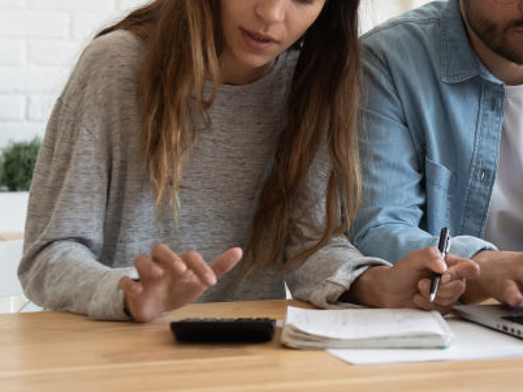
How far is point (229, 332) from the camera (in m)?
1.11
